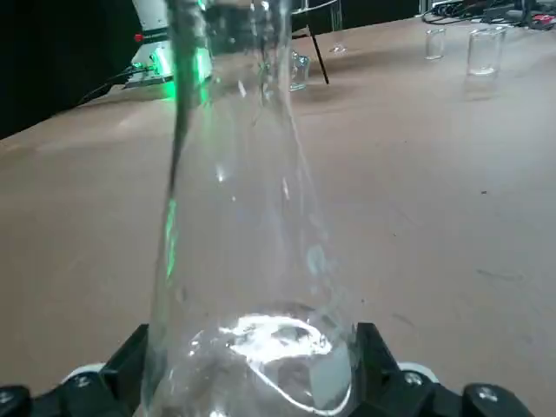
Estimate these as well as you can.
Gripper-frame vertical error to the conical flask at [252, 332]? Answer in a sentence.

In the end effector frame, the vertical misalignment between the approach axis and the conical flask at [252, 332] is 0.2 centimetres down.

